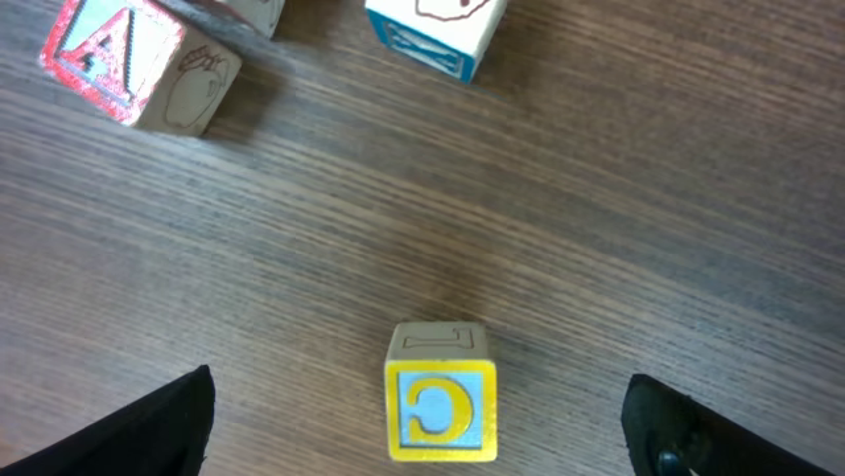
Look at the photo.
Work out how much the end effector should move sideways and vertically to point at the tree cube at <439, 31>. [millimetres] Answer in JSON. Count left and down as positive. Answer: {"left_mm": -5, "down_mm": -73}
Compute the lateral displacement of the baseball cube at <439, 365> from the center of the fingertips. [millimetres] Answer in JSON. Count left as positive. Answer: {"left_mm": -5}
how far ahead along the gripper direction is the baseball cube at <439, 365>
[millimetres] Answer in JSON. Answer: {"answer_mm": 16}
How far ahead along the tool axis is the tree cube at <439, 31> from the TCP? [millimetres] Answer in JSON. Answer: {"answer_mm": 39}
